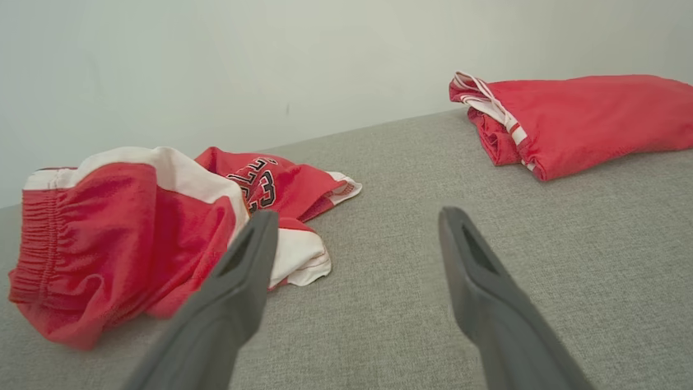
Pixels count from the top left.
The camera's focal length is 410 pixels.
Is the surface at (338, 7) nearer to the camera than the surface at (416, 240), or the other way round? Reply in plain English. Going with the surface at (416, 240).
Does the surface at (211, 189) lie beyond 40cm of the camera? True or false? false
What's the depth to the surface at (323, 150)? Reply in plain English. About 43.8cm.
